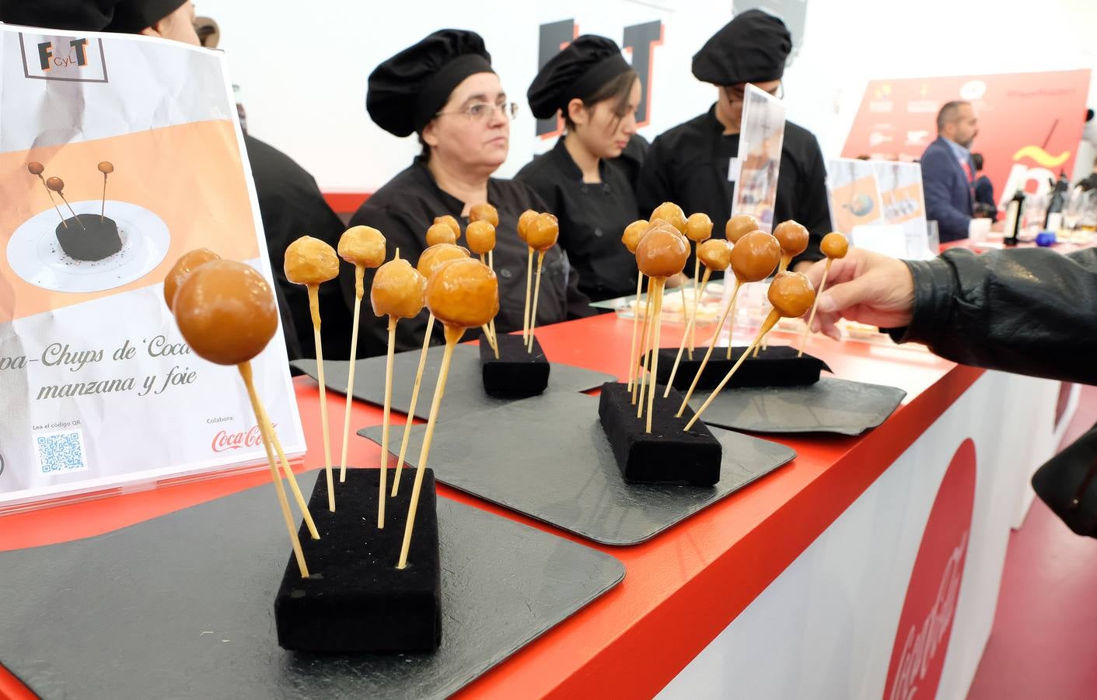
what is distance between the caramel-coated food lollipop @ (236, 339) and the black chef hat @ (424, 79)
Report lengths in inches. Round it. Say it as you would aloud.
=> Fifty inches.
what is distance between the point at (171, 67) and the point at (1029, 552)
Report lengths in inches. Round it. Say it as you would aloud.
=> Eighty-two inches.
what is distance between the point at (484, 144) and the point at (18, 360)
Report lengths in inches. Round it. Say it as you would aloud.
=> Forty-one inches.
